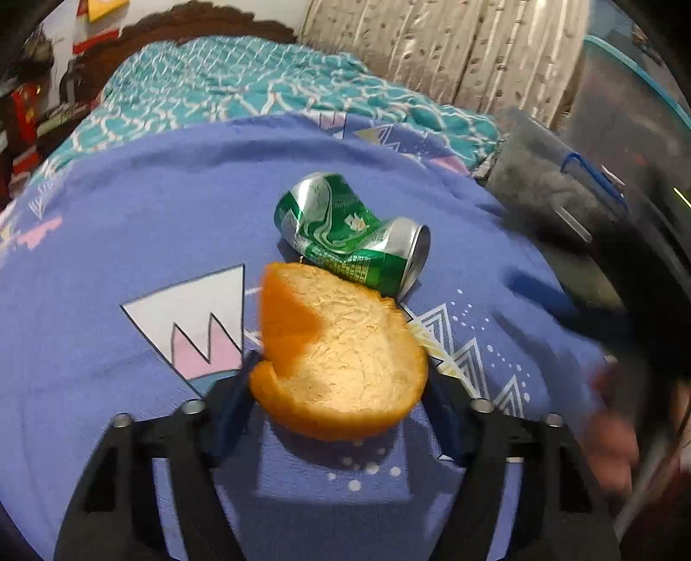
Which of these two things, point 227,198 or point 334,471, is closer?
point 334,471

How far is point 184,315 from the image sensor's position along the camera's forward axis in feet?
0.465

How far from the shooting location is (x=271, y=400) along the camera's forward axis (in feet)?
0.269

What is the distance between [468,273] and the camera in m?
0.229

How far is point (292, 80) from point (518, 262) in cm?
103.1

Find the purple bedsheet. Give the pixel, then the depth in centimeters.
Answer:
[130, 242], 16.4 centimeters

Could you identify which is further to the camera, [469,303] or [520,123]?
[520,123]

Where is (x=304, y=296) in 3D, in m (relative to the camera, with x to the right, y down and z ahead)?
(-0.014, 0.003, 0.109)

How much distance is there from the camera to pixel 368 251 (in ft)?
0.478

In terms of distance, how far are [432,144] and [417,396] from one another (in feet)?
1.450

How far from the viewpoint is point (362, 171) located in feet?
1.021

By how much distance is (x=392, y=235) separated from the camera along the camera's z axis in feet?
0.492

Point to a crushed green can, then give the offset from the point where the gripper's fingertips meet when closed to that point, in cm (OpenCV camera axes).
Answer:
[350,235], offset (0.8, -6.9, 3.4)

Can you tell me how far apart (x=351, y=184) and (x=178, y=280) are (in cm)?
20.7

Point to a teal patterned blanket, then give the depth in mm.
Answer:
(242, 86), 646 mm

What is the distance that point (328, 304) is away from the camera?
0.353ft

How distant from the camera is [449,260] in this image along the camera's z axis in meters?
0.236

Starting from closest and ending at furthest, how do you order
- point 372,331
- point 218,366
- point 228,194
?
point 372,331
point 218,366
point 228,194

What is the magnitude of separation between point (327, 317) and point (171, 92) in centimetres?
101.0

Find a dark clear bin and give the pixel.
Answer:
(613, 143)

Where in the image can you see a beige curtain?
[436, 52]

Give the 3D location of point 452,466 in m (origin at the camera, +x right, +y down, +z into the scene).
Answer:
(0.065, 0.101, 0.117)
